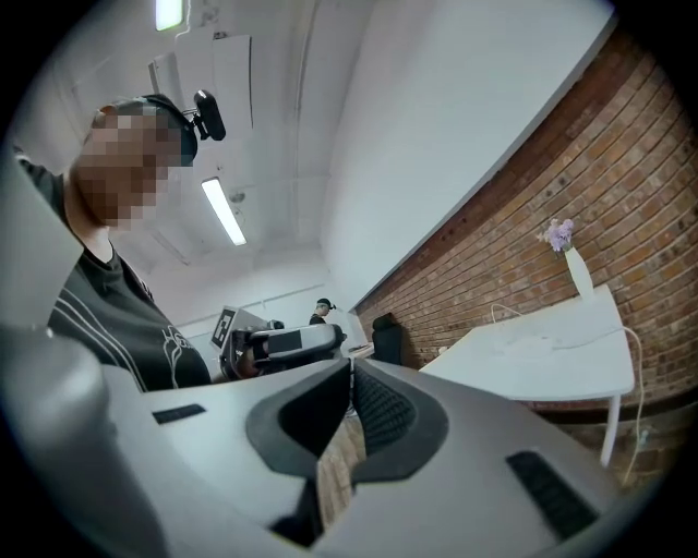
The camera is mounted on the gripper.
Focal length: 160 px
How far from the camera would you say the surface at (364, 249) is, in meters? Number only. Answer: 1.82
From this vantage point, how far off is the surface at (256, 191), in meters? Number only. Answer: 2.01
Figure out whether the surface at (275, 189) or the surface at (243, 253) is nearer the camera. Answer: surface at (275, 189)
